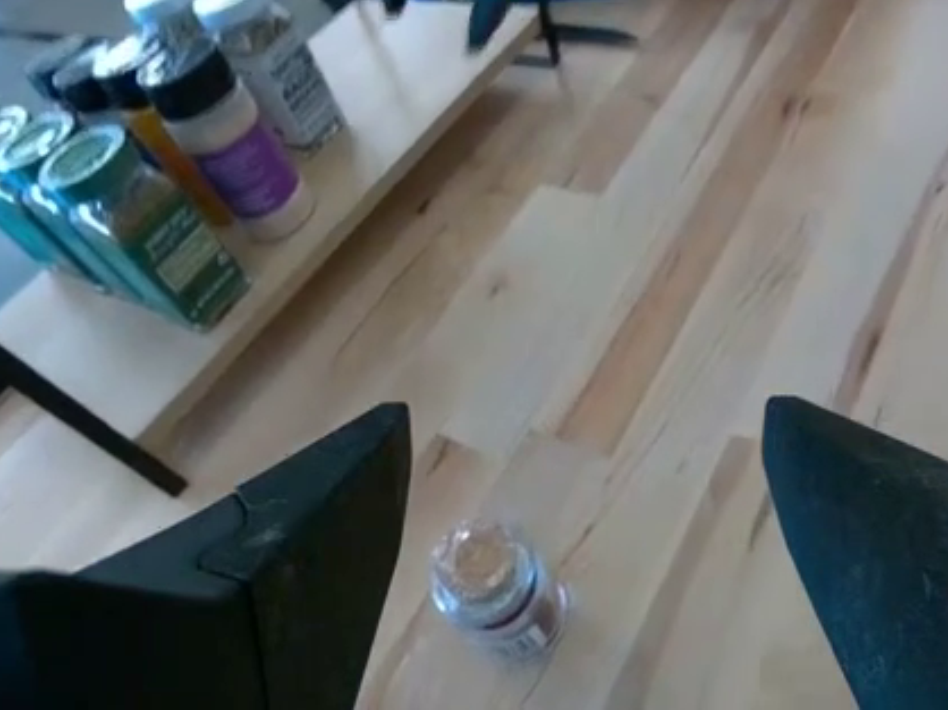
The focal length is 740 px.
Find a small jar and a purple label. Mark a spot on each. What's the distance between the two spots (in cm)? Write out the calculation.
Small jar: at (196, 89), depth ≈ 36.8 cm
Purple label: at (250, 173), depth ≈ 40.4 cm
Offset across the image ≈ 3.9 cm
Depth offset = 40.4 - 36.8 = 3.6 cm
Distance = sqrt(offset across the image^2 + depth offset^2) = sqrt(3.9^2 + 3.6^2) = 5.3 cm
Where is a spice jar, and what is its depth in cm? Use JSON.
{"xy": [241, 14], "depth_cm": 41.4}
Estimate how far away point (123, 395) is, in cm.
38.5
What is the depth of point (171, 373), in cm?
38.6
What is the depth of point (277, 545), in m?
0.06
